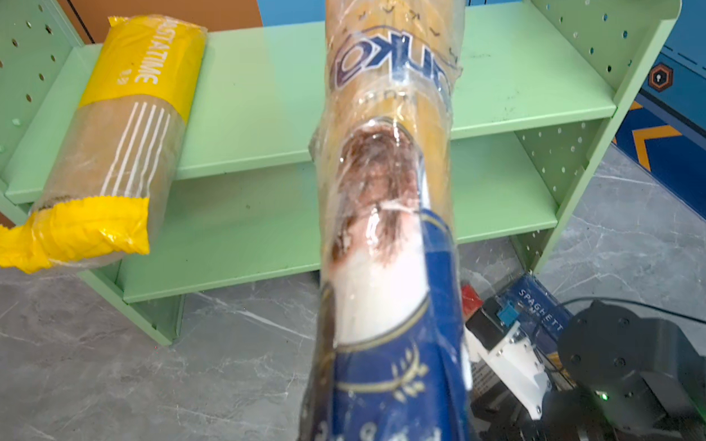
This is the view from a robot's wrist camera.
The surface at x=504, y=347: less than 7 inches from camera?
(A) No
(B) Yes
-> A
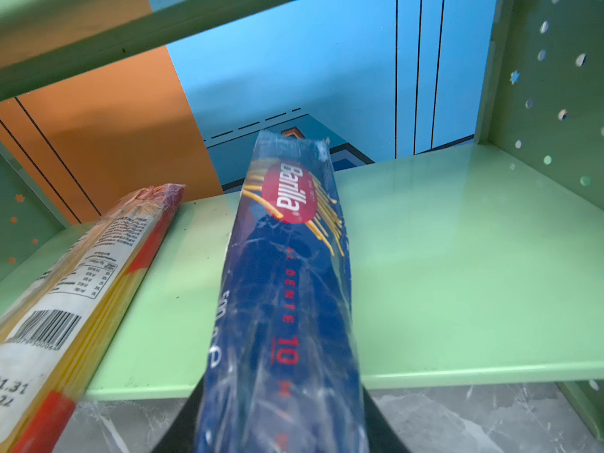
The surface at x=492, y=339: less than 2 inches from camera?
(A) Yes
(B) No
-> B
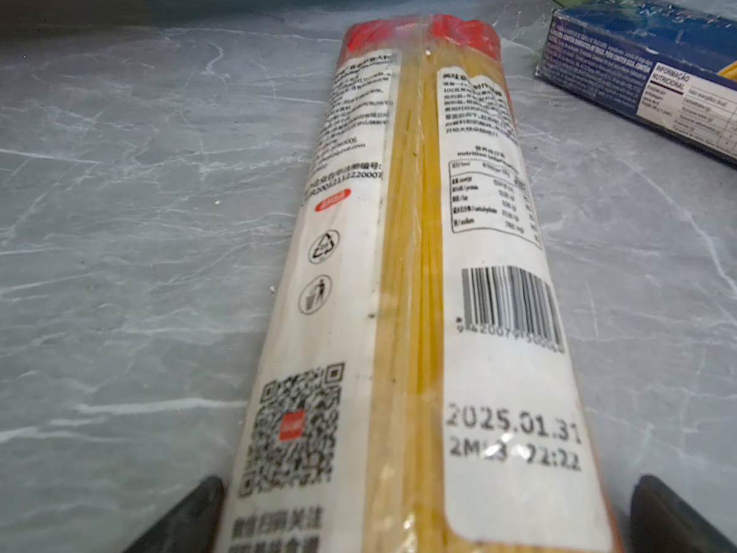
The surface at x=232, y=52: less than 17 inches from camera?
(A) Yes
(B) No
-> A
